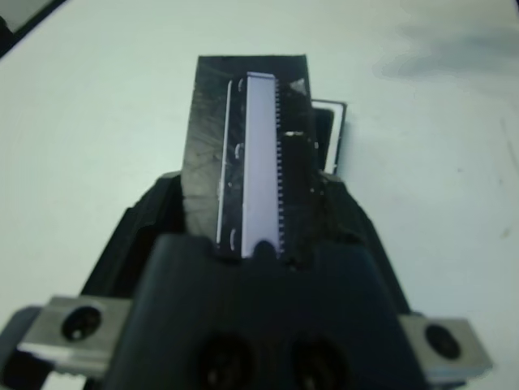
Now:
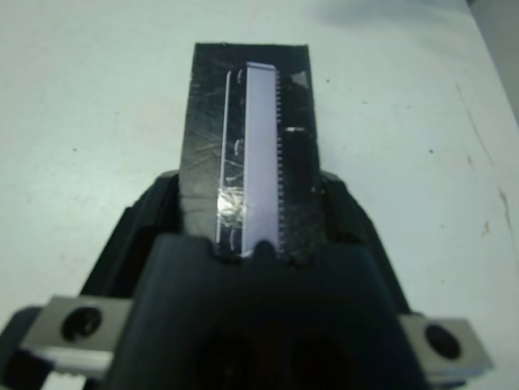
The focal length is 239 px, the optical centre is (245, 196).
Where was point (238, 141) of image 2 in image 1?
moved
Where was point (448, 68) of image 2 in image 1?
[497, 104]
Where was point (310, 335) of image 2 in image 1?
on the gripper
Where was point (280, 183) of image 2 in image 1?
moved
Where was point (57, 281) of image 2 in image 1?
hidden
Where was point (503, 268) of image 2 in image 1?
out of view
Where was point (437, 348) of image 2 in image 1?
on the gripper
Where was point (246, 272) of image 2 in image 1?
on the gripper
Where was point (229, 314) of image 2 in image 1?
on the gripper
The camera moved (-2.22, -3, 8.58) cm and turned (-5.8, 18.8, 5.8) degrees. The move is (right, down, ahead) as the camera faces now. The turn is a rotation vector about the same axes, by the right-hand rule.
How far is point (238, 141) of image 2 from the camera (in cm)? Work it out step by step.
Same point in image 1: it moved, so can't triangulate
Estimated depth ~ 9.5 cm
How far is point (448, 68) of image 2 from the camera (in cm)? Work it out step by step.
Same point in image 1: (497, 104)
Lens distortion: too large to triangulate
Estimated depth ~ 21.2 cm
